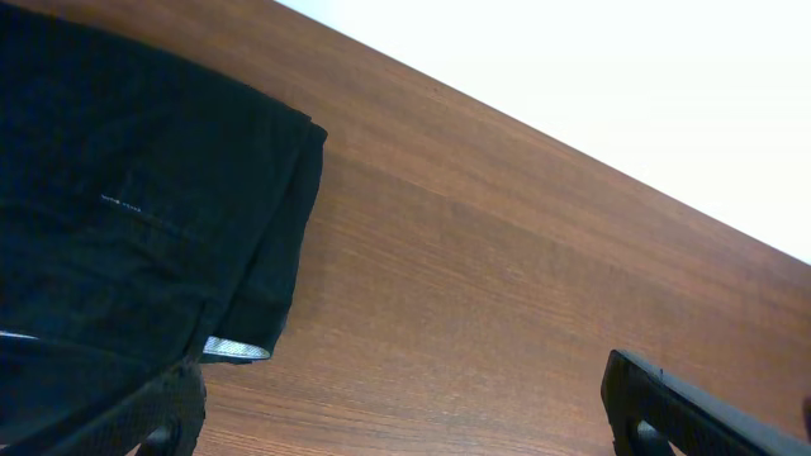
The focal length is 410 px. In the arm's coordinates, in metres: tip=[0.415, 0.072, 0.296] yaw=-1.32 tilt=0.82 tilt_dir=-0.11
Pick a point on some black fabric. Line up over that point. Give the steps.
Black fabric: pixel (127, 217)
Going straight down, the gripper lands at: (283, 358)
Error right in the image ≈ -0.124 m
Error up in the image ≈ 0.097 m
Image right, in the arm's axes = (cos(yaw), sin(yaw)) = (cos(-1.32), sin(-1.32)) = (0.248, -0.969)
Image up, in the arm's axes = (-sin(yaw), cos(yaw)) = (0.969, 0.248)
Move = error right × image right + error up × image up = -0.124 × (0.248, -0.969) + 0.097 × (0.969, 0.248) = (0.063, 0.144) m
New position = tip + move = (0.415, 0.072) + (0.063, 0.144) = (0.478, 0.216) m
Distance to move = √(0.063² + 0.144²) = 0.157 m
Lined up before moving (within 0.02 m)? 0.157 ≥ 0.02, so no
